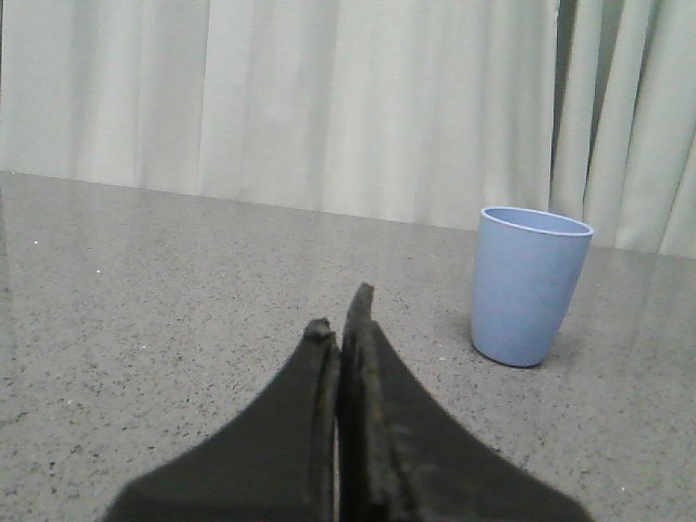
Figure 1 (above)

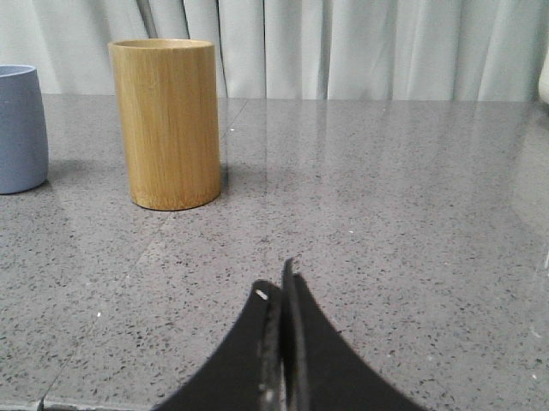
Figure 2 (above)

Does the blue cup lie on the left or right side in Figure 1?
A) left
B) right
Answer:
B)
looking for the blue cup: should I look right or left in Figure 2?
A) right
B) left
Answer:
B)
